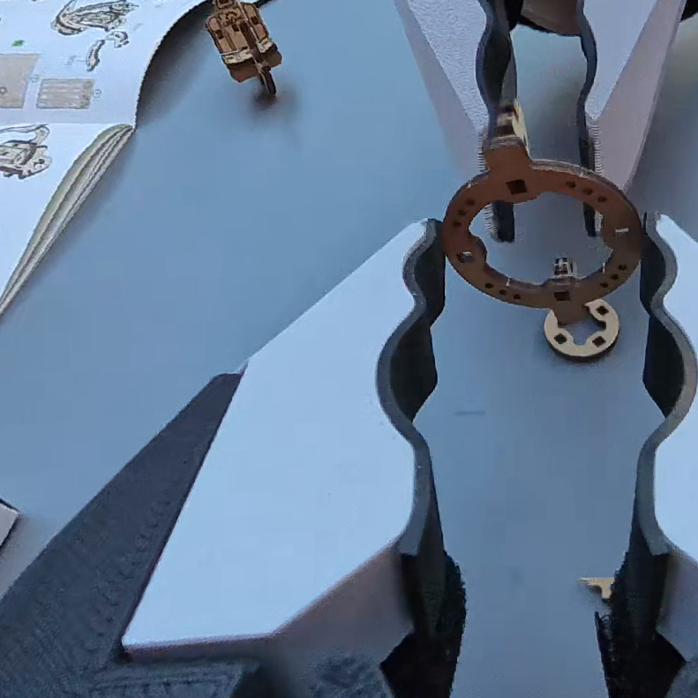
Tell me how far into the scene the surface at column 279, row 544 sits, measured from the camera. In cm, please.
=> 7.8 centimetres
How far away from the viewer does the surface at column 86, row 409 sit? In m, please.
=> 0.236 metres
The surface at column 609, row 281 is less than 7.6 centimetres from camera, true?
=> no
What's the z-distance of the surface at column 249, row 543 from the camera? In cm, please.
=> 7.9 centimetres
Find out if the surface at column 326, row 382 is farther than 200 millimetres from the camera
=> no
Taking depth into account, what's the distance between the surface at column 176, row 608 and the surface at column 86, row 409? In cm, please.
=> 17.0 centimetres
